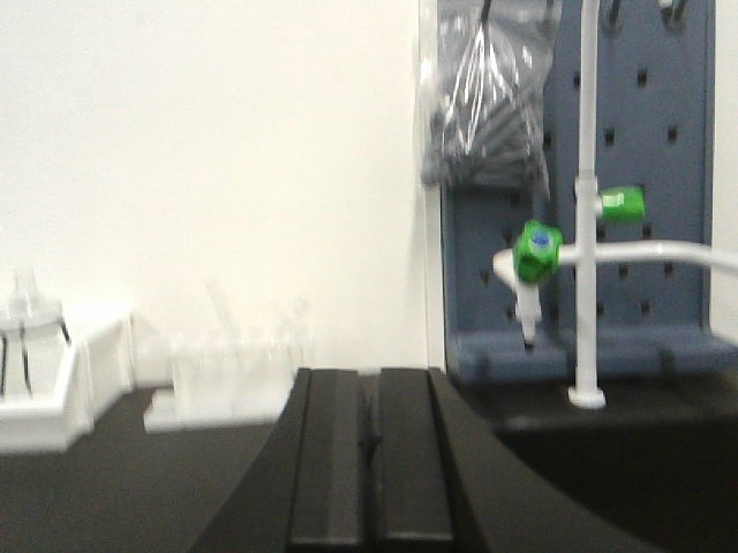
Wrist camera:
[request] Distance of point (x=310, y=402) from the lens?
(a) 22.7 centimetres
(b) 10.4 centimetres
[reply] (b)
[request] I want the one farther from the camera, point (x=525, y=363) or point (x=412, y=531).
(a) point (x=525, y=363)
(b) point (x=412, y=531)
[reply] (a)
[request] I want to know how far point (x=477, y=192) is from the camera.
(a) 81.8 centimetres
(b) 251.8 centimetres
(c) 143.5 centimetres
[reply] (a)
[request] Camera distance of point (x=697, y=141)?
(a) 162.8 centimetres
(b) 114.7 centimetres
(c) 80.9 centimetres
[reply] (c)
